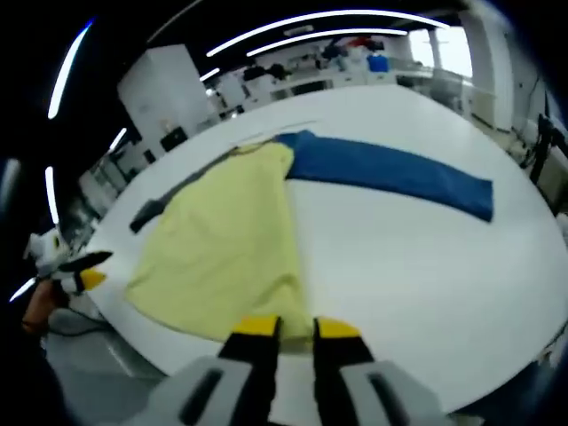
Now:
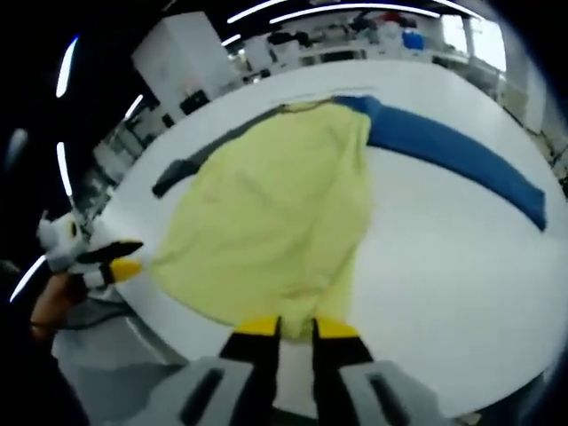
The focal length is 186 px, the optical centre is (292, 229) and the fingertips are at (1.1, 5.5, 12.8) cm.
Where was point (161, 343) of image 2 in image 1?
[139, 359]
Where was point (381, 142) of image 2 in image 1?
[300, 174]
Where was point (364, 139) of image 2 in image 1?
[283, 175]
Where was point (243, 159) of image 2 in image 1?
[196, 201]
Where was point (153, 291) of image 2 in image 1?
[129, 310]
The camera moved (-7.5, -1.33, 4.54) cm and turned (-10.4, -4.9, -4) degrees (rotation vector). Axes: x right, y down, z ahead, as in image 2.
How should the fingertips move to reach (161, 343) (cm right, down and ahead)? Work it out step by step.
In image 1: (139, 359)
Lens distortion: too large to triangulate
Depth by eye ≈ 15.5 cm
Right of the camera ≈ -16.1 cm
Down from the camera ≈ 14.2 cm
Offset = (right, down, depth) - fingertips = (-16.1, 14.2, 15.5) - (1.1, 5.5, 12.8) = (-17.2, 8.7, 2.7) cm
Would the fingertips close on that exact spot? no
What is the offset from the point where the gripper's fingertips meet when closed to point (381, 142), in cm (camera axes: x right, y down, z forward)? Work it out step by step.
In image 1: (300, 174)
Lens distortion: too large to triangulate
Depth by eye ≈ 20.2 cm
Right of the camera ≈ 11.6 cm
Down from the camera ≈ -11.3 cm
Offset = (right, down, depth) - fingertips = (11.6, -11.3, 20.2) - (1.1, 5.5, 12.8) = (10.5, -16.8, 7.4) cm
Would the fingertips close on that exact spot? no
